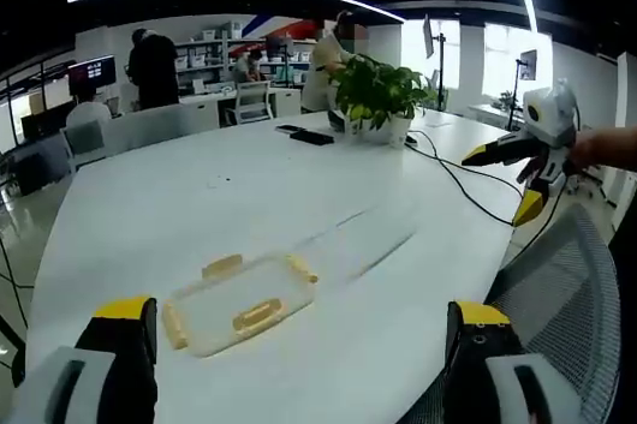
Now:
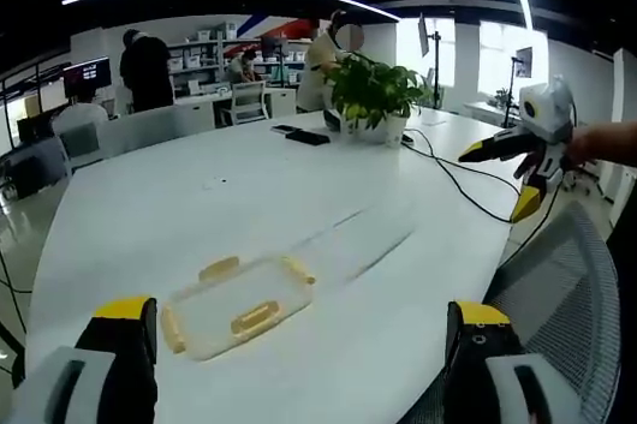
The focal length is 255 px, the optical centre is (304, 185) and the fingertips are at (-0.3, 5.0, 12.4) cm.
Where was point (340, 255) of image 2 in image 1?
[343, 254]
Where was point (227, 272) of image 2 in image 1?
[230, 269]
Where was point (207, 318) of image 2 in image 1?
[209, 315]
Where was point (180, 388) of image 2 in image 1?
[181, 386]
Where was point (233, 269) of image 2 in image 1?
[236, 267]
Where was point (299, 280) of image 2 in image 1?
[302, 278]
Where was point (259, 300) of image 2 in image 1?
[261, 298]
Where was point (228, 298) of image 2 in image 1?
[231, 295]
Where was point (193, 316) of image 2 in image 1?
[195, 313]
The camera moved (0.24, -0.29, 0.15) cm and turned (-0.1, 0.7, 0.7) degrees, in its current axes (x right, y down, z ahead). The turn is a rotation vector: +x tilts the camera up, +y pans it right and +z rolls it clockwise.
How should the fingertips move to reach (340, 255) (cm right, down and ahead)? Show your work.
In image 1: (343, 254)
Lens distortion: small
Without the rotation = (343, 254) rotated by (0.1, -0.7, -0.7) degrees = (341, 253)
Disparity in y = 253 - 255 = -2 px, too small to triangulate
Depth by eye ≈ 37.2 cm
Right of the camera ≈ 5.5 cm
Down from the camera ≈ 10.5 cm
Offset = (right, down, depth) - fingertips = (5.5, 10.5, 37.2) - (-0.3, 5.0, 12.4) = (5.8, 5.5, 24.8) cm
Between the fingers? no
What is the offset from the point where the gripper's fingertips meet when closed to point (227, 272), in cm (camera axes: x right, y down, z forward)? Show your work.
In image 1: (230, 269)
Lens distortion: small
Without the rotation = (230, 269) rotated by (0.1, -0.7, -0.7) degrees = (228, 270)
Disparity in y = 270 - 272 = -2 px, too small to triangulate
Depth by eye ≈ 32.8 cm
Right of the camera ≈ -10.6 cm
Down from the camera ≈ 12.0 cm
Offset = (right, down, depth) - fingertips = (-10.6, 12.0, 32.8) - (-0.3, 5.0, 12.4) = (-10.3, 7.0, 20.4) cm
Between the fingers? no
